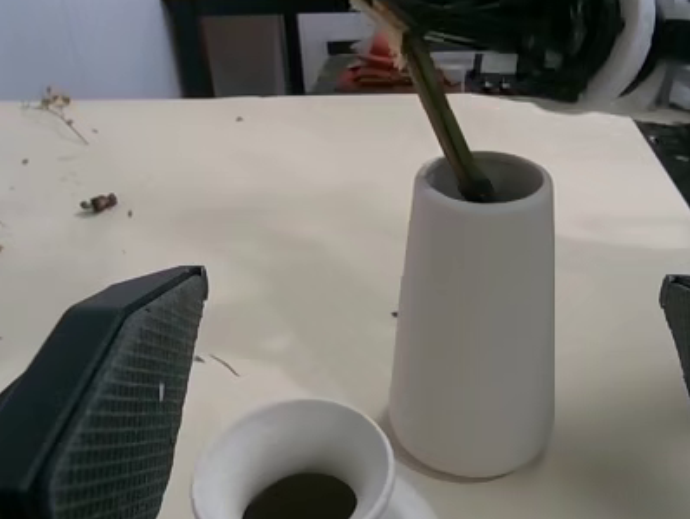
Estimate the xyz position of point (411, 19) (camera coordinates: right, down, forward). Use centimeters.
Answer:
(2.3, -8.3, 23.4)

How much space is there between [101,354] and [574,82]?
0.800 feet

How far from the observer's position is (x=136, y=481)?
3.00 inches

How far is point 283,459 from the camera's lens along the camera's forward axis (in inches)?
7.63

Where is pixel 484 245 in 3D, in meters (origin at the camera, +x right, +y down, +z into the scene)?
(0.055, -0.005, 0.266)

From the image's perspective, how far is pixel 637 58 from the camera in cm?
26.5

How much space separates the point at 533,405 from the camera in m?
0.302

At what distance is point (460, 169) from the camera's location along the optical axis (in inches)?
10.90

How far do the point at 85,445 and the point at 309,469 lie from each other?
0.135 meters

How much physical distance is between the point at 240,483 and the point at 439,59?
0.551 feet

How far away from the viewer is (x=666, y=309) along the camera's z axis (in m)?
0.104

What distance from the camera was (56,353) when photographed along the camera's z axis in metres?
0.073

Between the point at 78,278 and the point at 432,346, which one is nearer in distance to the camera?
the point at 432,346

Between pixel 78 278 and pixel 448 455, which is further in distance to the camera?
pixel 78 278

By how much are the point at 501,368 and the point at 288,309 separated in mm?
181

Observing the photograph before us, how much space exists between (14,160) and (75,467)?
27.41 inches

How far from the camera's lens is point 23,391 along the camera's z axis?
0.068 m

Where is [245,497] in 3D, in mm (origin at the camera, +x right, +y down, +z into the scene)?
(-26, 63, 182)

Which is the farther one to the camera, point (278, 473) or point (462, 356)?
point (462, 356)

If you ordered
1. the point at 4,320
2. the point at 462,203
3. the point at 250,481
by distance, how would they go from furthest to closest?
the point at 4,320 > the point at 462,203 > the point at 250,481

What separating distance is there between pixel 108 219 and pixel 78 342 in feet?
1.690

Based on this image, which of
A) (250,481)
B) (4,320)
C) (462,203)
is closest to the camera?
(250,481)

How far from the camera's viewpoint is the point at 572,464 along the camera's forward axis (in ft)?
1.059
